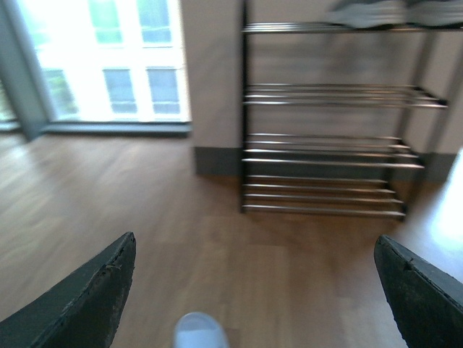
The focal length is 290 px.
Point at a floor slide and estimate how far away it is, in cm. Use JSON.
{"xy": [200, 332], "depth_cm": 59.6}
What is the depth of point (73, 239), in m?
0.843
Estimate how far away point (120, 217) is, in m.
0.905
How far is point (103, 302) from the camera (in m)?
0.077
